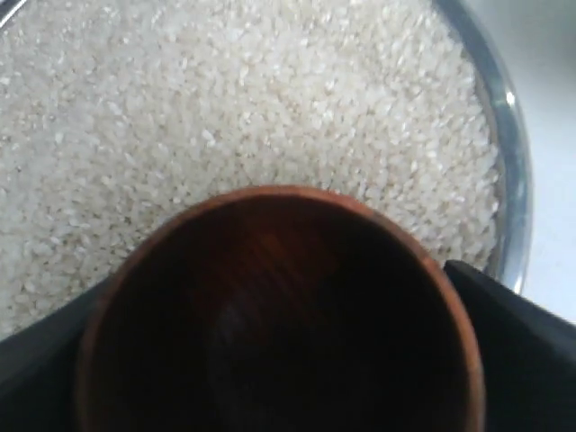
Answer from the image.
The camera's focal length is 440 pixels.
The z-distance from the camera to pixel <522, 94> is 14.8 cm.
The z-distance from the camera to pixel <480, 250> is 13.7 cm.
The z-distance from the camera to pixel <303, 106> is 15.5 cm.
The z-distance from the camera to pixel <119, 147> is 16.4 cm.
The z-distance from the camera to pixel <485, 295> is 9.3 cm.
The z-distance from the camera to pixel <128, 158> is 16.3 cm.
